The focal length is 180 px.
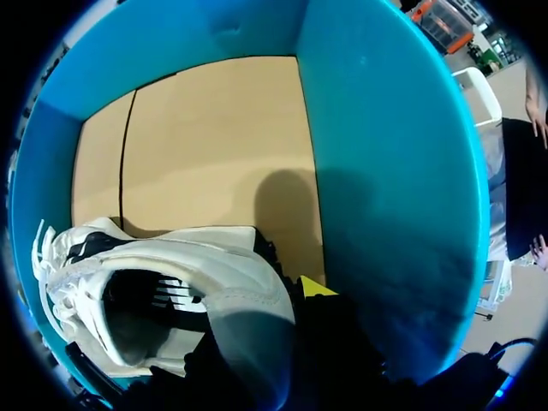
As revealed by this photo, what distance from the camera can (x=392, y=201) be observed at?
64 mm

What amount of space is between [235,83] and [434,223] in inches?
7.85

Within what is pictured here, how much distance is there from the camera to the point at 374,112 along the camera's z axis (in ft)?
0.211

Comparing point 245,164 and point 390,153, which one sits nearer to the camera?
point 390,153

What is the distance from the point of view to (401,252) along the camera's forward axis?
0.061m

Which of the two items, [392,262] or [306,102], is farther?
[306,102]

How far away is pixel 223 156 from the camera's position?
0.487ft

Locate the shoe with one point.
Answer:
(163,283)

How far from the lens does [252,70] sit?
15.0 cm

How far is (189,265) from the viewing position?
0.072 m

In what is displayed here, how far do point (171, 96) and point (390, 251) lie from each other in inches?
9.33

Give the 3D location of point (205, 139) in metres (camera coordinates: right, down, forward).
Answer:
(-0.074, -0.066, 0.147)

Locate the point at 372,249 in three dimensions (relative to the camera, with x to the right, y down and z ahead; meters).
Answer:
(0.044, 0.020, 0.082)

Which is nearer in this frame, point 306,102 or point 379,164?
point 379,164

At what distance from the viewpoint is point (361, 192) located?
0.088 m

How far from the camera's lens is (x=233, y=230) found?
138 mm

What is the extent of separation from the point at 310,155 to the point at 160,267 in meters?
0.144

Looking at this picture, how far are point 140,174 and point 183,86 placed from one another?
0.350 feet
